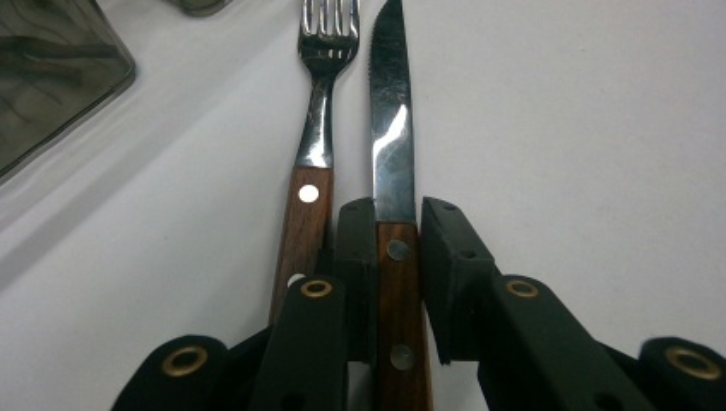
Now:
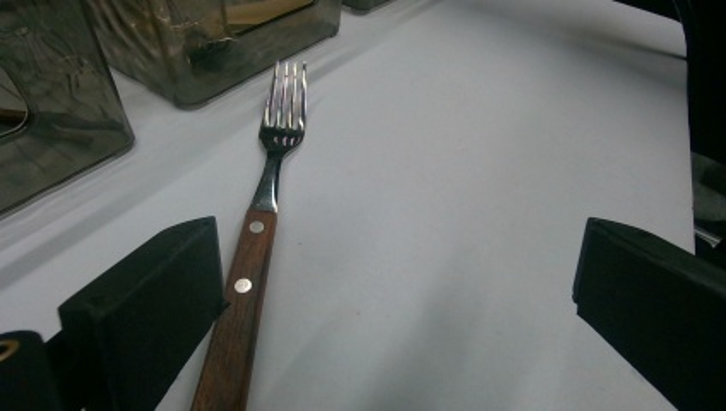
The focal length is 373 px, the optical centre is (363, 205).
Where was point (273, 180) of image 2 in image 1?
[322, 117]
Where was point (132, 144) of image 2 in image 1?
[134, 74]
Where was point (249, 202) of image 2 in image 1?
[294, 153]
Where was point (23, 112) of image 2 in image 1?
out of view
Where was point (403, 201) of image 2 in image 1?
[502, 138]
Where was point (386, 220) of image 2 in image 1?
[480, 168]
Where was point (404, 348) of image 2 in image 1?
hidden
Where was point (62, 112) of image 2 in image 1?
[19, 38]
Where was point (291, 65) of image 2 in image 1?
out of view
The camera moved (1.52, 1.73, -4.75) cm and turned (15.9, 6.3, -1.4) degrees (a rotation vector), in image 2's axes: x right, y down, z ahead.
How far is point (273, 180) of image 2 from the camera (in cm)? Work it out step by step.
Same point in image 1: (322, 117)
Lens distortion: small
Without the rotation = (322, 117) rotated by (-15.9, -6.3, 1.4) degrees = (282, 220)
Parallax in y = 220 - 180 = 40 px
Pixels from centre = 220 - 205 = 15 px
Depth = (focal length * move down - pixels from centre * move ahead) / parallax = (373 * 1.73 - 15 * (-4.75)) / 40 = (645.29 - (-71.25)) / 40 = 716.54 / 40 = 17.9 cm
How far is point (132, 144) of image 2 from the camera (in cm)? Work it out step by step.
Same point in image 1: (134, 74)
Lens distortion: small
Without the rotation = (134, 74) rotated by (-15.9, -6.3, 1.4) degrees = (92, 171)
Parallax in x = 92 - 132 = -40 px
Pixels from centre = 92 - 363 = -271 px
Depth = (focal length * move right - pixels from centre * move ahead) / parallax = (373 * 1.52 - (-271) * (-4.75)) / (-40) = (566.96 - 1287.25) / (-40) = -720.29 / (-40) = 18.0 cm
